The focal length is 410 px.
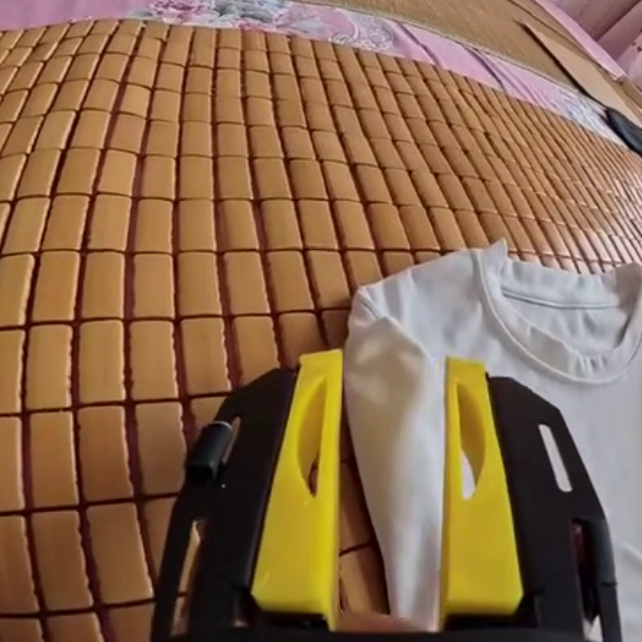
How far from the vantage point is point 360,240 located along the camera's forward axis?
0.850 ft

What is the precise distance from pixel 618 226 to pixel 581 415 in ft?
0.973

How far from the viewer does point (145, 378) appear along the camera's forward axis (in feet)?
0.593

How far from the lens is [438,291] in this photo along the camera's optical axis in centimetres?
24.3

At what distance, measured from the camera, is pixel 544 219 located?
0.339 metres

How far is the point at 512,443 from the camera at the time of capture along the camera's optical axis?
0.082 metres

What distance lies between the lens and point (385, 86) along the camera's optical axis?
37.3cm

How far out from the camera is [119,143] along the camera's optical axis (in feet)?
0.798

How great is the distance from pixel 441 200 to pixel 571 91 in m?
0.604

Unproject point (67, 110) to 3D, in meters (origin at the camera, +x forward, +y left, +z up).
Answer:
(0.241, 0.184, 0.148)

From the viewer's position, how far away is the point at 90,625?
0.398 ft

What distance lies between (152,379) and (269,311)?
70 mm

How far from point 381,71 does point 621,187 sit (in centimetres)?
38.3

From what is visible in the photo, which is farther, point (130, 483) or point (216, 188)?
point (216, 188)

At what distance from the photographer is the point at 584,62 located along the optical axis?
0.808 metres

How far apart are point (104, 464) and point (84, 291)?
0.086m

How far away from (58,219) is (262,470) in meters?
0.201

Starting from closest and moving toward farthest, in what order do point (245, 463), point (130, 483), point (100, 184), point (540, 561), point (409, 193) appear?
1. point (540, 561)
2. point (245, 463)
3. point (130, 483)
4. point (100, 184)
5. point (409, 193)

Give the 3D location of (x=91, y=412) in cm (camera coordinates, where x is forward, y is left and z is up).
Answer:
(16.4, 10.3, -3.8)

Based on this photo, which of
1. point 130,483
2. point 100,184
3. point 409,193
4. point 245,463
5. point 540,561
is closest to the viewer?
point 540,561

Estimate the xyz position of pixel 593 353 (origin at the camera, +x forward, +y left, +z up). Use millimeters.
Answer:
(270, -213, -23)

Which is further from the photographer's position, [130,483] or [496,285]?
[496,285]

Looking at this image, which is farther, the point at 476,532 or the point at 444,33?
the point at 444,33
